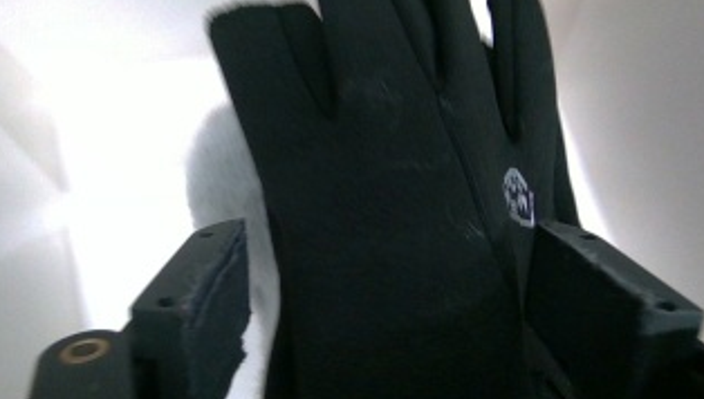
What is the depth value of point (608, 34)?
approximately 229 mm
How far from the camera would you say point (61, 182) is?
approximately 199 mm
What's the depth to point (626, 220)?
approximately 205 mm
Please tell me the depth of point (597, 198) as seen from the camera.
approximately 207 mm
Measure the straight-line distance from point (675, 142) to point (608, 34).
approximately 58 mm
